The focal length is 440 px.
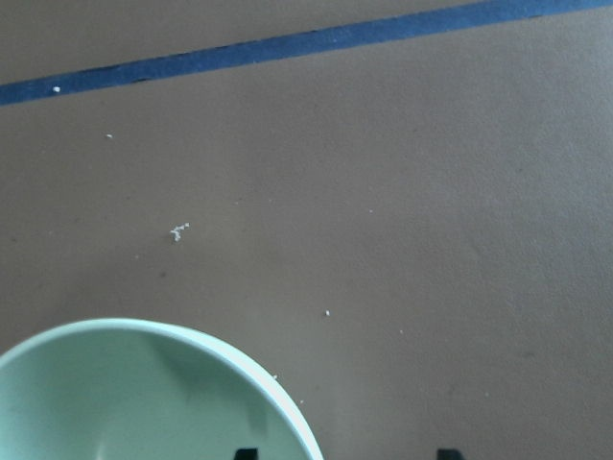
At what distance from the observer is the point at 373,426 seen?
0.178m

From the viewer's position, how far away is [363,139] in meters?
0.185

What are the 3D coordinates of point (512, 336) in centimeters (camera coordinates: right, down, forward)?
(8.1, 4.2, 17.3)

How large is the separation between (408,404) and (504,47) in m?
0.149

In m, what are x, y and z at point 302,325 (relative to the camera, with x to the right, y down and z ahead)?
(-0.002, 0.039, 0.184)

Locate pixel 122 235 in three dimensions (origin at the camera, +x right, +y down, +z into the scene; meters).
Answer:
(-0.081, 0.003, 0.196)

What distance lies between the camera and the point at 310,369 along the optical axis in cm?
18.2

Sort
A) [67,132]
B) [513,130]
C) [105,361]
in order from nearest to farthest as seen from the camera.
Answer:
[105,361], [513,130], [67,132]

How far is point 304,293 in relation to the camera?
185mm

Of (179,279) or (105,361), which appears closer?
(105,361)

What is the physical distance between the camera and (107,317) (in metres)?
0.195

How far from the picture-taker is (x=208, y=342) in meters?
0.139

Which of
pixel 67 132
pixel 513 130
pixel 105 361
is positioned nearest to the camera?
pixel 105 361

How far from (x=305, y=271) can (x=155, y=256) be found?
0.066 meters

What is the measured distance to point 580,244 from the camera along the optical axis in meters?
0.172

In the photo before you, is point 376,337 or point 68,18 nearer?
point 376,337

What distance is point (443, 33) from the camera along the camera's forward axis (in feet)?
0.602

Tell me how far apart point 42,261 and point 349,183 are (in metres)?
0.142

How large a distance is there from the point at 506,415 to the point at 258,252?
11.7 centimetres

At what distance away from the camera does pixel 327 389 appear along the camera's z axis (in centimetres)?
18.1

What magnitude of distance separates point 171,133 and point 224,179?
0.032 m

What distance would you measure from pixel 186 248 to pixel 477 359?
128 millimetres
